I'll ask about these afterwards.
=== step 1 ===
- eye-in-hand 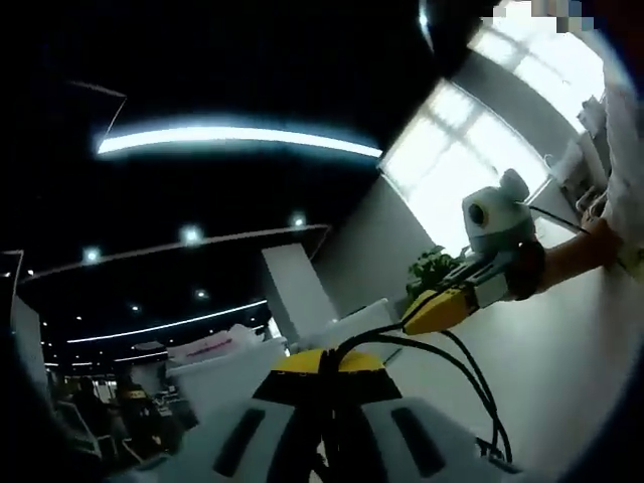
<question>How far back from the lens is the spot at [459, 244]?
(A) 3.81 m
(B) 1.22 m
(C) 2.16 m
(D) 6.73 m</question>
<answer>C</answer>
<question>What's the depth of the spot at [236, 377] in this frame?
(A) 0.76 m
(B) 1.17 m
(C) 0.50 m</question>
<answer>C</answer>
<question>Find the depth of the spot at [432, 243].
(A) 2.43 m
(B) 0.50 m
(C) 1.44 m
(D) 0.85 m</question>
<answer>A</answer>
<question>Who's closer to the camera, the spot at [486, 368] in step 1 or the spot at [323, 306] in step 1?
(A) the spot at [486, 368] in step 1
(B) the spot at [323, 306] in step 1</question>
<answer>A</answer>
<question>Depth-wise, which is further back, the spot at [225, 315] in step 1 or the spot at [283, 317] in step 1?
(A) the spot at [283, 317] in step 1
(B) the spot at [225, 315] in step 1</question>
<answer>B</answer>
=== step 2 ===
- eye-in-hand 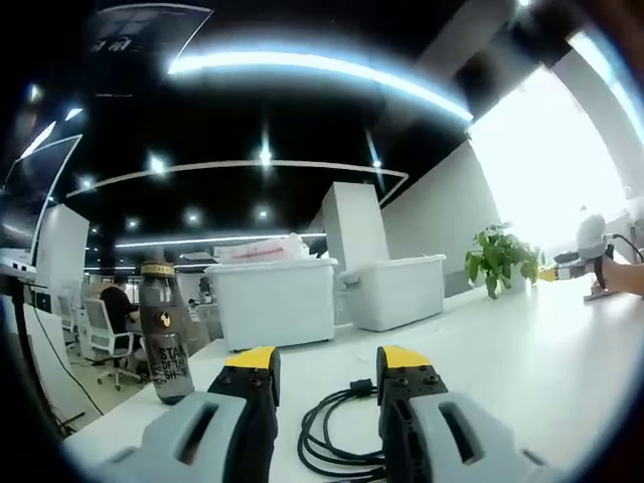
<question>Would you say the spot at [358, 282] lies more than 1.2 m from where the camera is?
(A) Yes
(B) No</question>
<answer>B</answer>
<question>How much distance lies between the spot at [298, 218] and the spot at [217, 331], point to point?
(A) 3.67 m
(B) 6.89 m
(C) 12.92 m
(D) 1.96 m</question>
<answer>A</answer>
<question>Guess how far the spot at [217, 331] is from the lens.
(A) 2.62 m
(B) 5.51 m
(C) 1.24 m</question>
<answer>C</answer>
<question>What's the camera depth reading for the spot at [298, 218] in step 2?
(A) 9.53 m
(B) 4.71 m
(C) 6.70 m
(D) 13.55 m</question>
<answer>B</answer>
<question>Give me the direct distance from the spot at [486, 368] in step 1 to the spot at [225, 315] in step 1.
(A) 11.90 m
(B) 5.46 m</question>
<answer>B</answer>
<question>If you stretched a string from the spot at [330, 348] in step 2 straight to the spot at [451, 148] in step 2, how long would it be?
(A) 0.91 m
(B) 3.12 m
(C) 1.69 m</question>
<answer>B</answer>
